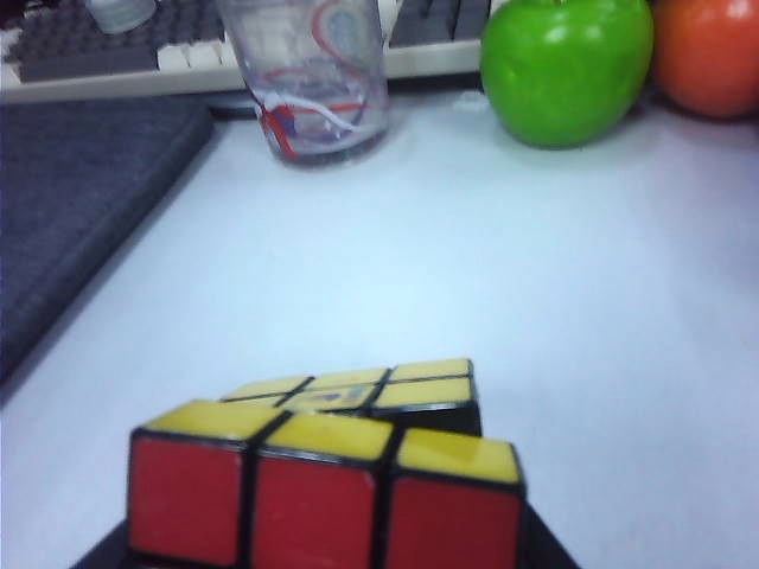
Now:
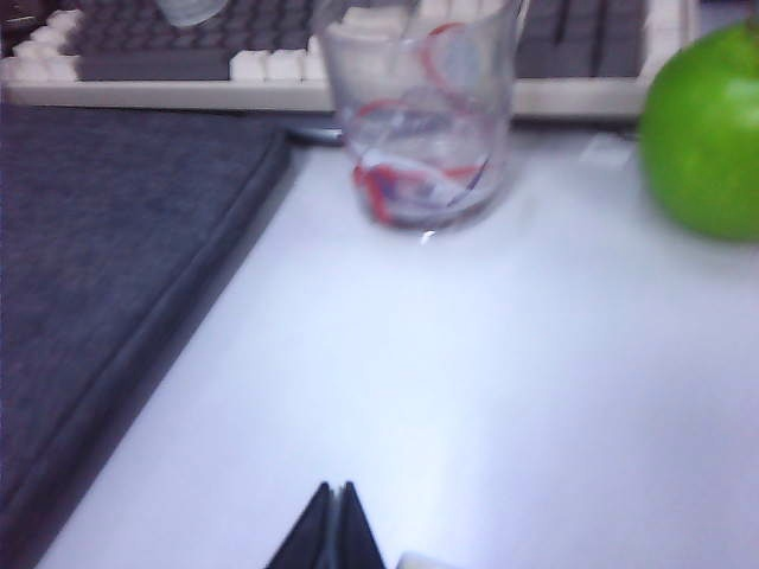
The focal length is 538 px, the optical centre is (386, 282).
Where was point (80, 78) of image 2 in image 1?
[22, 80]
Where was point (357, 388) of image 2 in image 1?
[269, 269]
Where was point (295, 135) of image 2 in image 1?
[216, 109]
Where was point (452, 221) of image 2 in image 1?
[344, 152]
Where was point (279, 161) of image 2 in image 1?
[202, 127]
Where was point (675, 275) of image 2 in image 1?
[517, 173]
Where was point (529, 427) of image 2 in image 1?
[402, 275]
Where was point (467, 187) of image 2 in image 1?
[352, 123]
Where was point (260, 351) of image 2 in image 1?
[188, 256]
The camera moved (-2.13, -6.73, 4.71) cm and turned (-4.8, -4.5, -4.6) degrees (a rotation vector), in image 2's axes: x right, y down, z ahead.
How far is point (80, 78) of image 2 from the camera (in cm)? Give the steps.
Same point in image 1: (22, 80)
Lens distortion: small
With the camera's turn undone = (22, 80) rotated by (4.8, 4.5, 4.6) degrees = (87, 11)
Disparity in y = 11 - 78 = -67 px
Pixels from centre = 11 - 282 = -271 px
Depth = (focal length × move down - pixels from centre × move ahead) / disparity = (538 × (-6.73) - (-271) × 4.71) / (-67) = (-3620.74 - (-1276.41)) / (-67) = -2344.33 / (-67) = 35.0 cm
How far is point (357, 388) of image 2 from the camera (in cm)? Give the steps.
Same point in image 1: (269, 269)
Lens distortion: small
With the camera's turn undone = (269, 269) rotated by (4.8, 4.5, 4.6) degrees = (315, 217)
Disparity in y = 217 - 388 = -171 px
Pixels from centre = 217 - 282 = -65 px
Depth = (focal length × move down - pixels from centre × move ahead) / disparity = (538 × (-6.73) - (-65) × 4.71) / (-171) = (-3620.74 - (-306.15)) / (-171) = -3314.59 / (-171) = 19.4 cm
